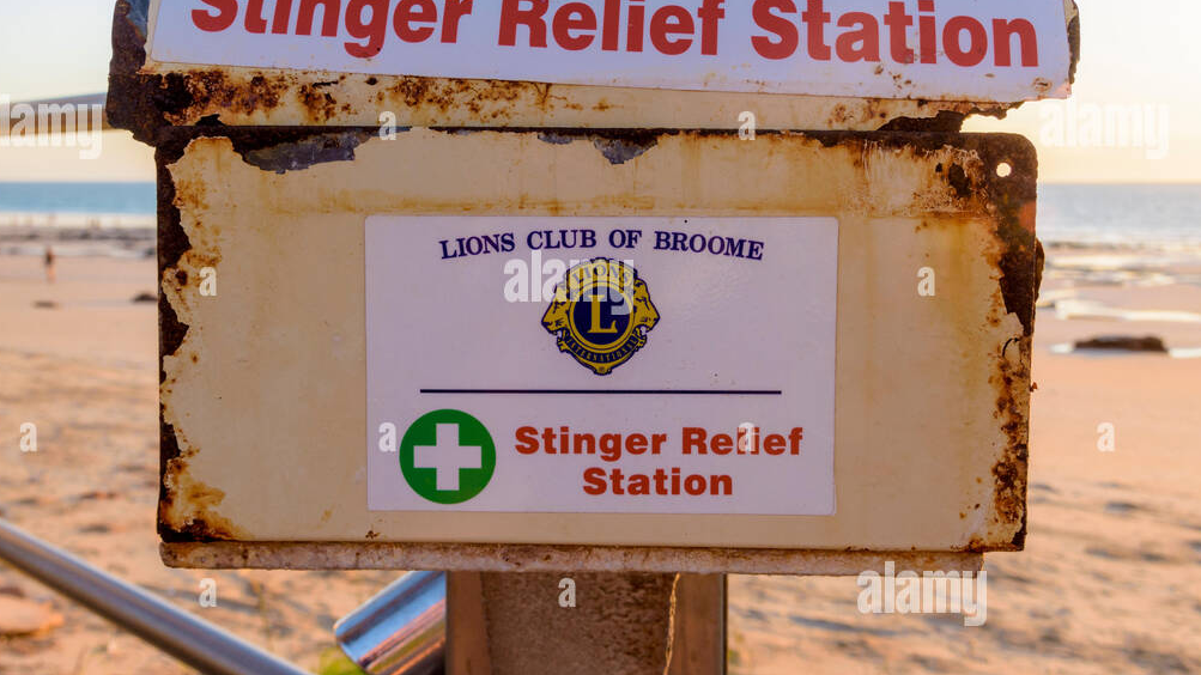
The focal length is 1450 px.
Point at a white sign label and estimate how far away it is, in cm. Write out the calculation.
Pixel: (613, 24)
Edge pixels: (158, 11), (1067, 49)
Size in the image = √((1067 - 158)² + (49 - 11)²) = 910 px
Actual size ≈ 39.0 cm
Depth = focal length · actual size / size in the image = 1450 · 39.0 / 910 = 62.1 cm
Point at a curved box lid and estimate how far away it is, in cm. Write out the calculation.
Pixel: (584, 18)
Edge pixels: (117, 18), (1075, 10)
Size in the image = √((1075 - 117)² + (18 - 10)²) = 958 px
Actual size ≈ 41.2 cm
Depth = focal length · actual size / size in the image = 1450 · 41.2 / 958 = 62.4 cm
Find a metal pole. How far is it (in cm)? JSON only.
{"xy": [216, 652], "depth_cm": 84.6}
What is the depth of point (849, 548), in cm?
61.8
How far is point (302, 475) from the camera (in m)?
0.617
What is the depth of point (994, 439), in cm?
60.9
